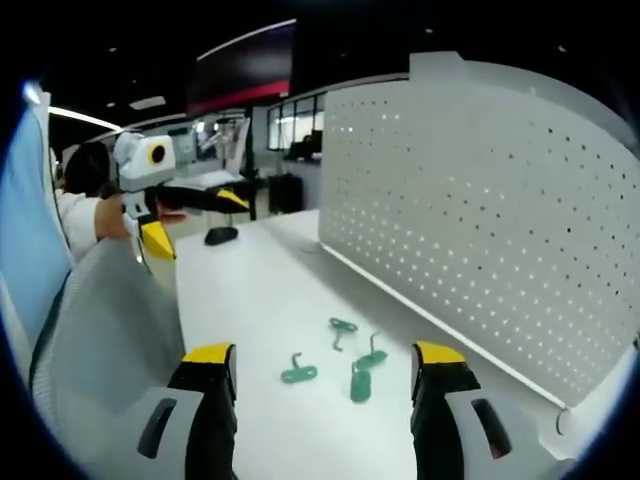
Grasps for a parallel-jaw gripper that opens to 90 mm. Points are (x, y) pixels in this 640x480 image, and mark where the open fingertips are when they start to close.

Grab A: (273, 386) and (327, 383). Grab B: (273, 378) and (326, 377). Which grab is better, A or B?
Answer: B

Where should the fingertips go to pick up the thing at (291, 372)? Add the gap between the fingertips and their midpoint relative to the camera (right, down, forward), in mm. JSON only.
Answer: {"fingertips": [[297, 366], [303, 388]], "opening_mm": 34, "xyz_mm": [-28, 158, 222]}

